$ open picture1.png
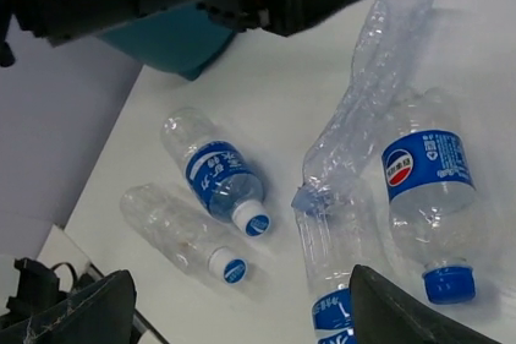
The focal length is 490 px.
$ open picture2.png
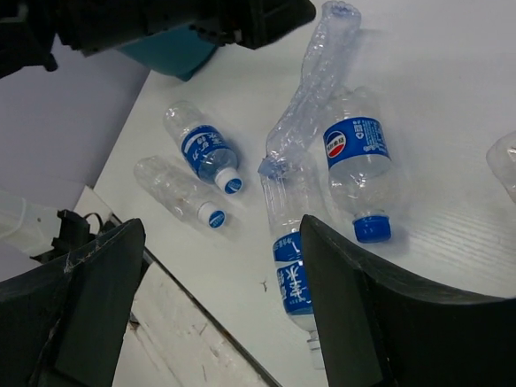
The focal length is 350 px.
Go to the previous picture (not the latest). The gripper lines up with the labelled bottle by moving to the right.
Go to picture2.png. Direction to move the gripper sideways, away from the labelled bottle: left.
